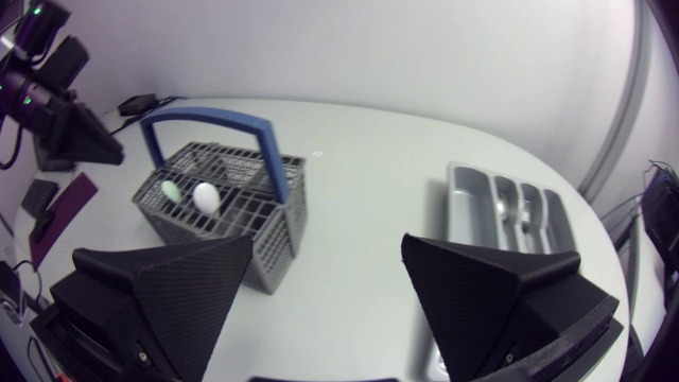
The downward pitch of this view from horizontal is 44°.
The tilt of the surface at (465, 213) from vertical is 89°.
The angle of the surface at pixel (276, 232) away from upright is 3°.
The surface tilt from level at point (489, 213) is 84°.
